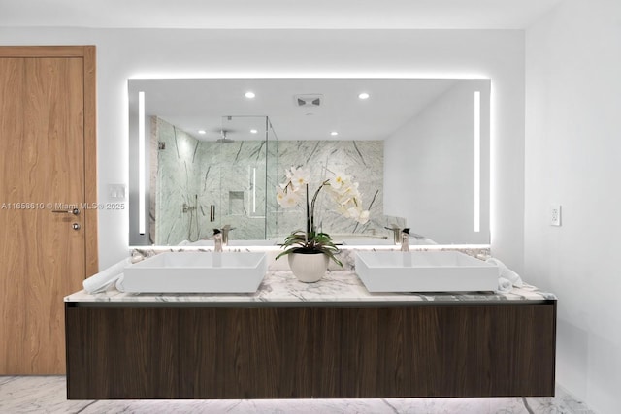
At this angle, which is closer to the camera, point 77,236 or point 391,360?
point 391,360

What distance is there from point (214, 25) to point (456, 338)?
216 centimetres

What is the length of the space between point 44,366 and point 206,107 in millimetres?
1914

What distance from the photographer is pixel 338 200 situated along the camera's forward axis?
179cm

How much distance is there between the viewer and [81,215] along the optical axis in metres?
2.10

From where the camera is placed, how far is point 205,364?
4.85ft

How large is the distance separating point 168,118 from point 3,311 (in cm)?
158

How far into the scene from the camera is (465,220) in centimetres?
212

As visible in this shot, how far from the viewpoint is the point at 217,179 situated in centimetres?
208

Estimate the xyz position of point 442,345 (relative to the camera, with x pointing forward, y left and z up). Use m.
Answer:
(1.49, -0.59, -0.62)

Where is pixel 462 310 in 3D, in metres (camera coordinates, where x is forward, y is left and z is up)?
(1.49, -0.68, -0.46)

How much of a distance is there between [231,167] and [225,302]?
90 cm

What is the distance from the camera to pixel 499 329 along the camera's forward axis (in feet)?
4.88

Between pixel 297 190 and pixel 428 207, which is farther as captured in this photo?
pixel 428 207

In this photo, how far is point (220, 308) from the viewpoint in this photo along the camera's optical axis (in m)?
1.49

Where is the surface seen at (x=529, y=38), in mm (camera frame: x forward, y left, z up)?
(2068, -1351, 1043)

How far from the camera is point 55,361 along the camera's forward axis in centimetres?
211

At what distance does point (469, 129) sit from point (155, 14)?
6.54 ft

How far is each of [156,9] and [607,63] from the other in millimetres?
2337

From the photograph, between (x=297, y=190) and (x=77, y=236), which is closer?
(x=297, y=190)

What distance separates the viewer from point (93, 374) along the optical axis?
148 cm
